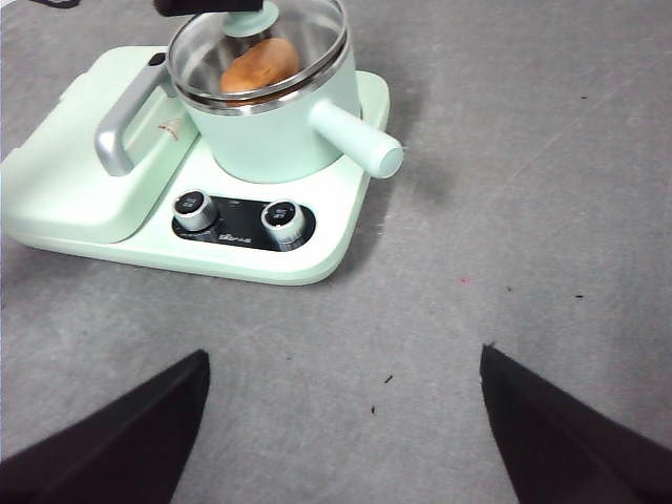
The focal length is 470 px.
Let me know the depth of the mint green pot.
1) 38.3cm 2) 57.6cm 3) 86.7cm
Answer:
1) 38.3cm
